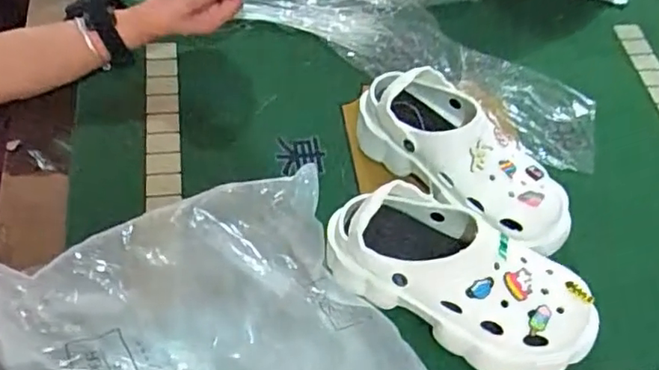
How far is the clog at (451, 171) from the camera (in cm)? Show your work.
Opposite edges: (367, 89), (571, 229)
Physical size: about 27.2 cm
Apparent size = sqrt((571 - 367)^2 + (229 - 89)^2) = 247 px
Focal length: about 590 px
Depth = focal length * physical size / apparent size = 590 * 27.2 / 247 = 65.0 cm
